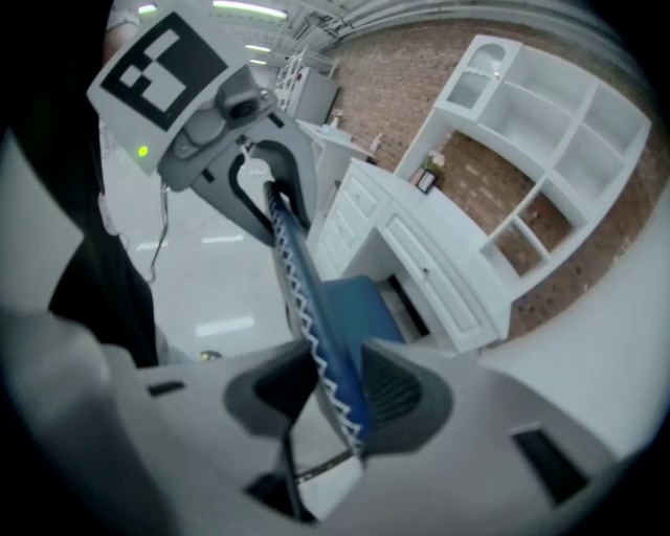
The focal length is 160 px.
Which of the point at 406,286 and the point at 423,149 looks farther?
the point at 406,286

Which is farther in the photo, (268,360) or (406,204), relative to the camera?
(406,204)

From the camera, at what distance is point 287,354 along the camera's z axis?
0.078m

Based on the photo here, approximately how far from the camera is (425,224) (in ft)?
1.731

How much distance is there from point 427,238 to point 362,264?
1.657 ft

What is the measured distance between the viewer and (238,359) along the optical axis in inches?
2.42

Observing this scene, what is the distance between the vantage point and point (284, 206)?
13.7cm

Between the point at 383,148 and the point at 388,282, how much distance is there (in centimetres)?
134.7

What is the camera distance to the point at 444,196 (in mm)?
910

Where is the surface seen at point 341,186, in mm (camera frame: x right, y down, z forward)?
(8, -460, 893)

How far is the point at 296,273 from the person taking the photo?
0.115 m

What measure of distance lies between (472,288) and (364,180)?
665 mm

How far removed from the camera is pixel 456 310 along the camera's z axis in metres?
0.431

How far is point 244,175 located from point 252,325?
1.722 metres

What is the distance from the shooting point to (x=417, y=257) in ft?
1.795

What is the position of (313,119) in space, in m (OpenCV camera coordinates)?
(-0.438, -2.318, 1.995)

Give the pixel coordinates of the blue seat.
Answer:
[360, 309]

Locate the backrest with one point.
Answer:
(305, 297)

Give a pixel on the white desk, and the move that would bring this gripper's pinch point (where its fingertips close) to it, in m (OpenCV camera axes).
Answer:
[425, 266], offset (0.312, -0.039, 0.414)

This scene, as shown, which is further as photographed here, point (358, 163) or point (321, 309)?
point (358, 163)
